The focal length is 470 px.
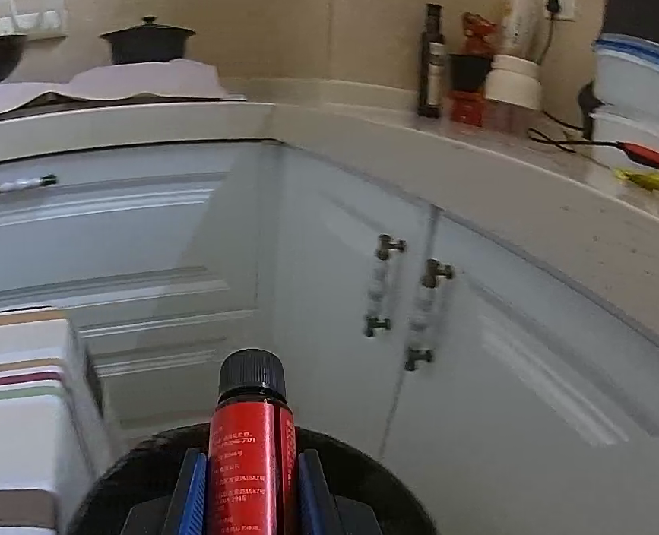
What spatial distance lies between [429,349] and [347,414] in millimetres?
225

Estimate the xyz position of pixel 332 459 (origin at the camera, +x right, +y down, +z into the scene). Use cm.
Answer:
(0.6, 16.2, 37.6)

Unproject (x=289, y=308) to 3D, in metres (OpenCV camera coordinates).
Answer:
(-0.067, 0.069, 0.794)

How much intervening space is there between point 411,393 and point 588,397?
0.231 m

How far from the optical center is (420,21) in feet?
2.781

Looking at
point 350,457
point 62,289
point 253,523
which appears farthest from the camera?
point 62,289

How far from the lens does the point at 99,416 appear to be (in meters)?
0.426

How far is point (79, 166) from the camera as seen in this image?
62.6 cm

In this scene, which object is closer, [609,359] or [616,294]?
[616,294]

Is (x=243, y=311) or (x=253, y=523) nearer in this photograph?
(x=253, y=523)

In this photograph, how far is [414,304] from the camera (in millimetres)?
441

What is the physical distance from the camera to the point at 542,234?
29.8 centimetres

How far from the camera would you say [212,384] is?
0.890 meters

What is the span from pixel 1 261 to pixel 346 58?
0.694 metres

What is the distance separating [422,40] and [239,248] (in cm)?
54.2

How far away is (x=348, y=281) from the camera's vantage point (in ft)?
2.003

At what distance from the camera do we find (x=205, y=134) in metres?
0.690

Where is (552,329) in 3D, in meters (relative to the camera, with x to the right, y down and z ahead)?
(0.170, 0.040, 0.327)

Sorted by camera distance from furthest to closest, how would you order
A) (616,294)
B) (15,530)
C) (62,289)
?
(62,289) → (616,294) → (15,530)

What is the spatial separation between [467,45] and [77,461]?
37.50 inches

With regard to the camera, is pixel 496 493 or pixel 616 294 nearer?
pixel 616 294

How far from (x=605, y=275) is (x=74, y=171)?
678 millimetres

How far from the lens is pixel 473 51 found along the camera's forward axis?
0.853m
